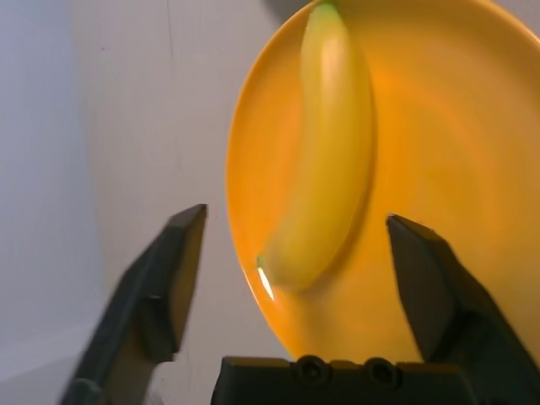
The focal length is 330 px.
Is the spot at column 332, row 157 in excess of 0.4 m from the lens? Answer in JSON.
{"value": false}
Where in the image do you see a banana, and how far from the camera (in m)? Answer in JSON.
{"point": [325, 153], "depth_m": 0.148}
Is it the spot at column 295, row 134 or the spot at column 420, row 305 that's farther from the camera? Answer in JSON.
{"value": "spot at column 295, row 134"}
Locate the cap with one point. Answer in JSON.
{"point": null}
